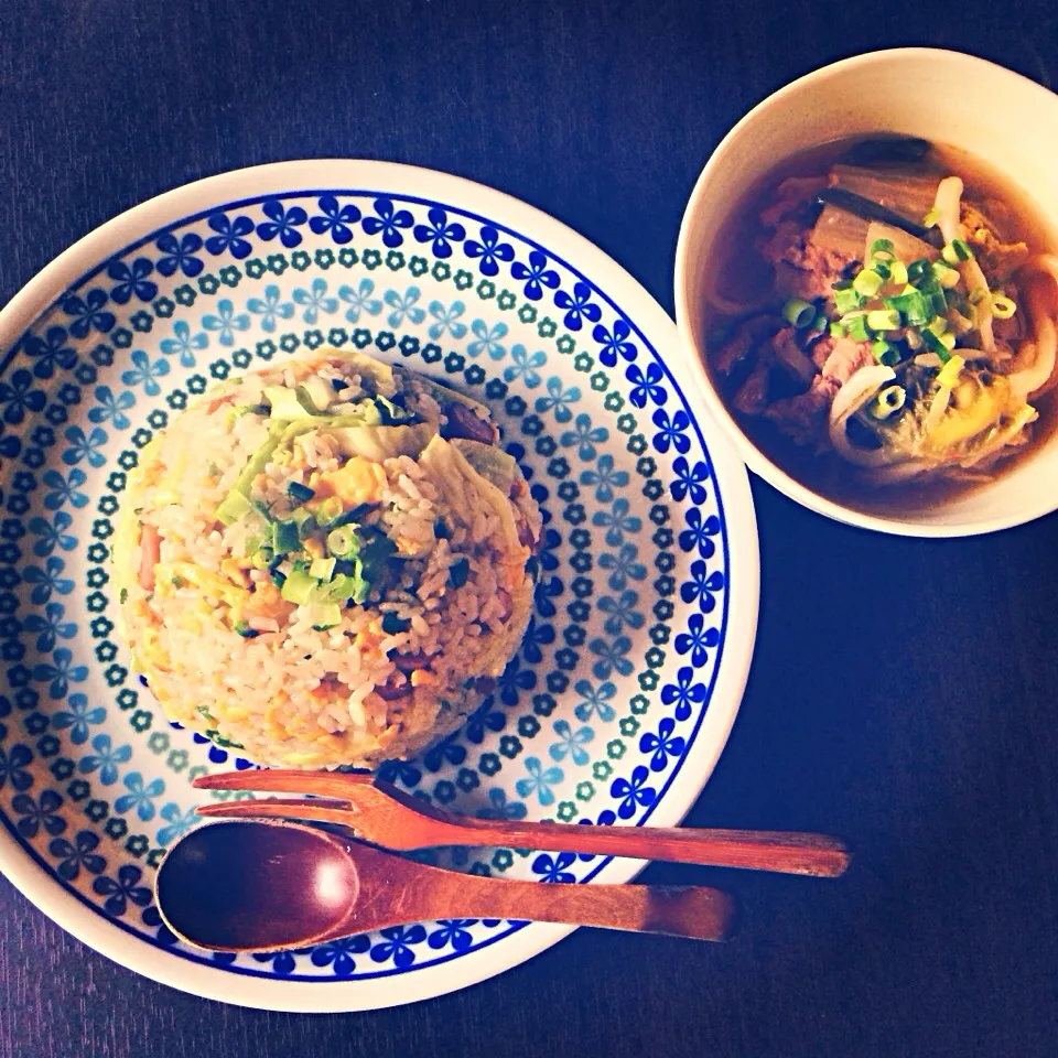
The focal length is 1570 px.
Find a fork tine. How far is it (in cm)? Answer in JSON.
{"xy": [287, 781], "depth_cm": 47.5}
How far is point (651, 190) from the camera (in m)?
0.515
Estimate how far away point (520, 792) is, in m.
0.493
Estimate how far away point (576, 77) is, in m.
0.521
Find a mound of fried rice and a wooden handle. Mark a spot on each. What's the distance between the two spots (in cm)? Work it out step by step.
Mound of fried rice: pixel (324, 561), depth ~ 44.3 cm
Wooden handle: pixel (668, 845), depth ~ 46.4 cm
Difference across the image ~ 13.0 cm
Depth difference = 46.4 - 44.3 = 2.1 cm
Distance = sqrt(difference across the image**2 + depth difference**2) = sqrt(13.0**2 + 2.1**2) = 13.2 cm
